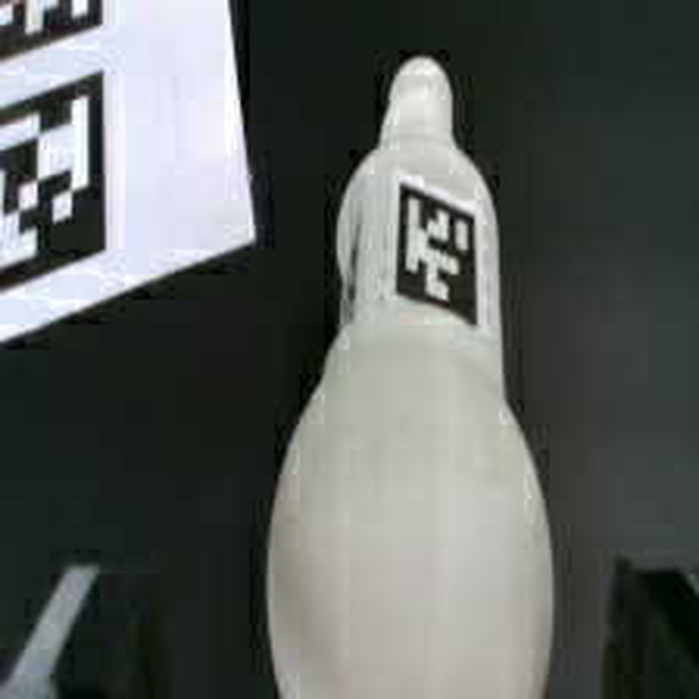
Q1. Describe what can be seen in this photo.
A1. A smooth white object with a rounded, swollen lower part and a narrow tip lies on a dark surface. A small black-and-white square marker is stuck to its narrower part. A white sheet with larger printed markers is at the upper left, and parts of the gripper show at the bottom corners.

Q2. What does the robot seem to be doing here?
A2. Probably reaching to grasp an object

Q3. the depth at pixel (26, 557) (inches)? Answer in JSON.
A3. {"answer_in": 5.6}

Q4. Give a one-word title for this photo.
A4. Approach

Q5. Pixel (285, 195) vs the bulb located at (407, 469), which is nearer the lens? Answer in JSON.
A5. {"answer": "bulb located at (407, 469)"}

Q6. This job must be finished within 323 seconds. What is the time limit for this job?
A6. 323 seconds

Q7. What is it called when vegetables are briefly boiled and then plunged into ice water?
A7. Blanching

